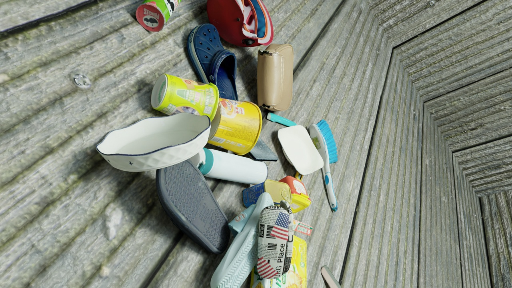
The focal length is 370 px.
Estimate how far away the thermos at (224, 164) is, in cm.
88.2
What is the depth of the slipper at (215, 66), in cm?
96.7
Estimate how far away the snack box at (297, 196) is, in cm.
103.0
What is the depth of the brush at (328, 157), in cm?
127.7
